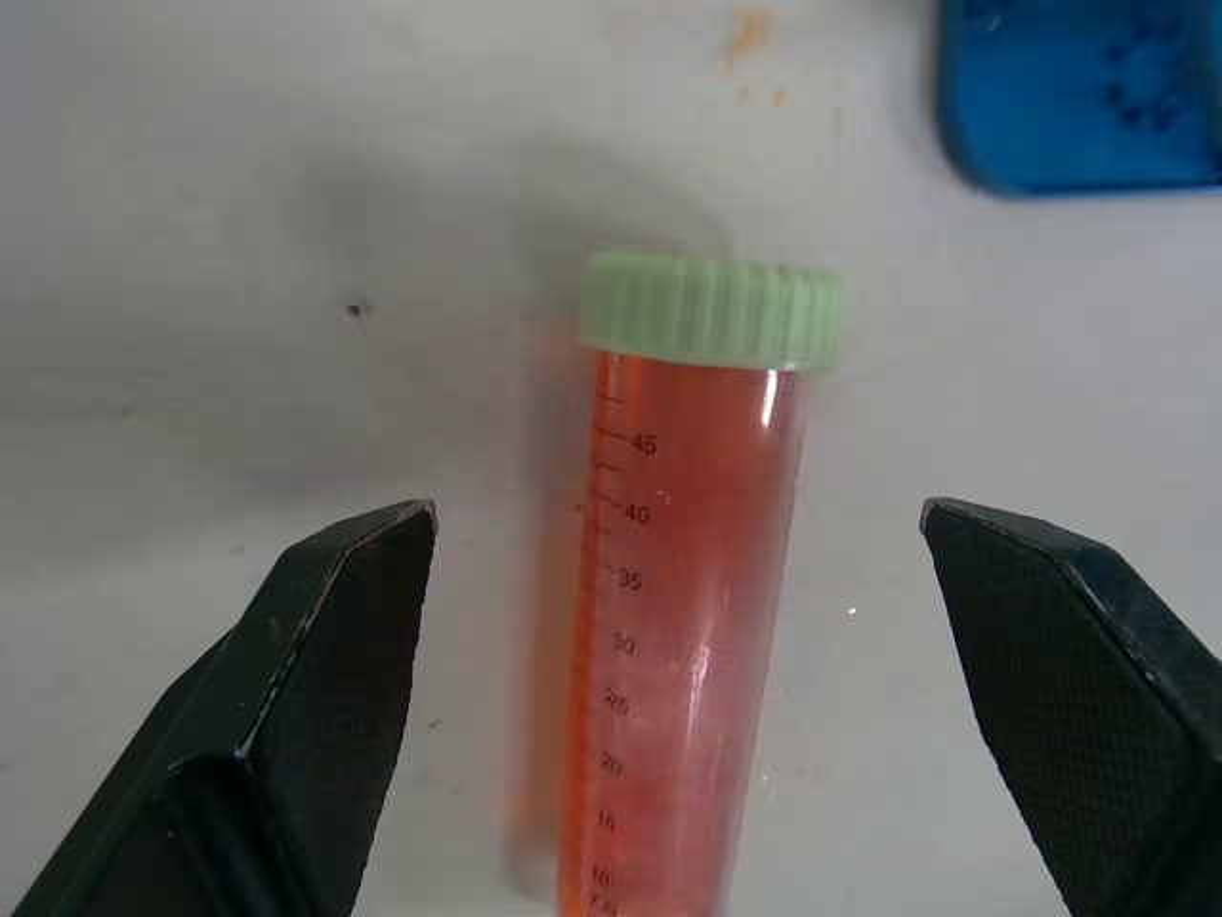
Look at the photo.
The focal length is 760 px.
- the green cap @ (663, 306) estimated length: 0.04 m
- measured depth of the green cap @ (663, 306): 0.10 m
